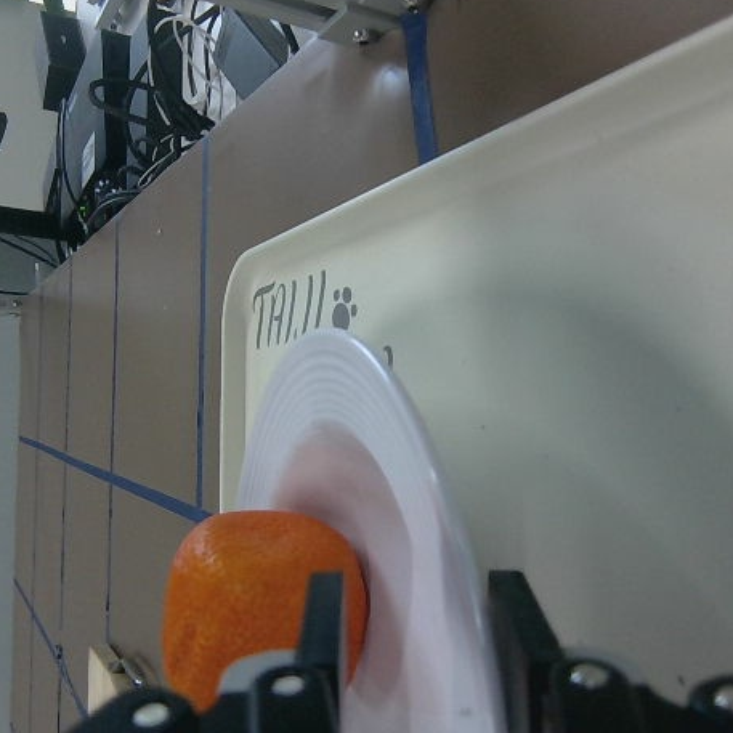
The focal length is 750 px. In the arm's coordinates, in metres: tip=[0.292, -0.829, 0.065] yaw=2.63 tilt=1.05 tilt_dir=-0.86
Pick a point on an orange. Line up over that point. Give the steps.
Orange: at (252, 605)
Where the gripper would land: (448, 612)
Offset right in the picture ≈ -0.062 m
Offset up in the picture ≈ -0.004 m
Picture right, in the arm's axes = (cos(yaw), sin(yaw)) = (cos(2.63), sin(2.63)) = (-0.872, 0.490)
Picture up, in the arm's axes = (-sin(yaw), cos(yaw)) = (-0.490, -0.872)
Move = offset right × picture right + offset up × picture up = -0.062 × (-0.872, 0.490) + (-0.004) × (-0.490, -0.872) = (0.056, -0.027) m
New position = tip + move = (0.292, -0.829) + (0.056, -0.027) = (0.348, -0.856) m
Length of the move = √(0.056² + (-0.027)²) = 0.062 m
Lined up to begin with (within 0.02 m)? 0.062 ≥ 0.02, so no
